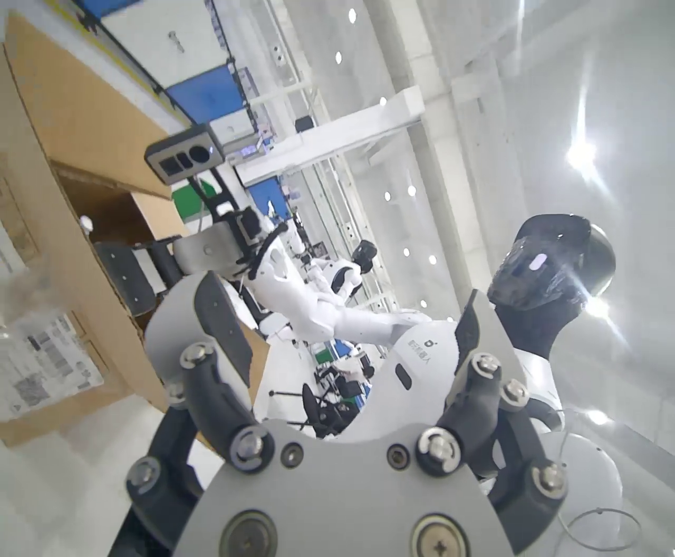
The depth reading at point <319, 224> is six hundred sixty-nine centimetres.
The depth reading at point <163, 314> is eight centimetres.
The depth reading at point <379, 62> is four hundred eighty-one centimetres.
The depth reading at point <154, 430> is thirty-nine centimetres.
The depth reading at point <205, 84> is three hundred two centimetres.
